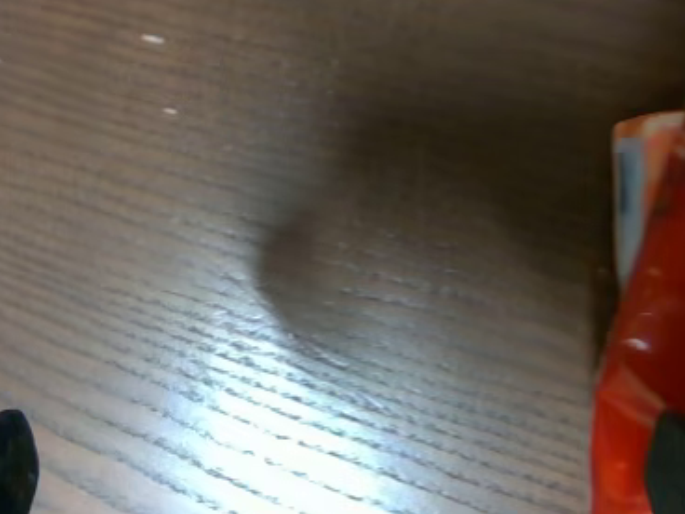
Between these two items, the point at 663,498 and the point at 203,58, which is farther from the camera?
the point at 203,58

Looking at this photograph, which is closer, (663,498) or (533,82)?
(663,498)

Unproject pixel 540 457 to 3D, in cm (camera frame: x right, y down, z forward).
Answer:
(4.6, 4.6, 14.0)

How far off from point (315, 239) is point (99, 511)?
0.315ft

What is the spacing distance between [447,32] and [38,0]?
102 mm

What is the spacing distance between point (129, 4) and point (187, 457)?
11.4 centimetres

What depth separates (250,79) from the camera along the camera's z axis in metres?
0.14

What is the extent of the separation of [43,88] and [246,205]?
62mm

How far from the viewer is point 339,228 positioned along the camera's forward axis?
14.2 cm

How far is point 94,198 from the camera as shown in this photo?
0.15 metres

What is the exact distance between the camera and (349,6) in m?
0.14

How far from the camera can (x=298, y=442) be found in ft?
0.49

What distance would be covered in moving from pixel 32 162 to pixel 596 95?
0.14 meters

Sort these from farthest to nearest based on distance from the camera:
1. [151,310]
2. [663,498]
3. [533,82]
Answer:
[151,310]
[533,82]
[663,498]

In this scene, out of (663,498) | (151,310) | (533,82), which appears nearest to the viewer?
(663,498)

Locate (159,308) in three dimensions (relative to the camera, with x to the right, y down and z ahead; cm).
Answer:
(-4.7, 1.3, 15.3)

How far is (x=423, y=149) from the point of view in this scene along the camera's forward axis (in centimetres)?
13.7

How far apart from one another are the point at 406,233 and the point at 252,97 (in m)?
0.05

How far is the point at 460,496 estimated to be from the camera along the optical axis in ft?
0.47

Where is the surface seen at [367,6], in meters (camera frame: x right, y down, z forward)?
(0.006, -0.056, 0.135)

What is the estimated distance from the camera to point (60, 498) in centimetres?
16.5

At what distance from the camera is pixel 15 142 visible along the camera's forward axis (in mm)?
154
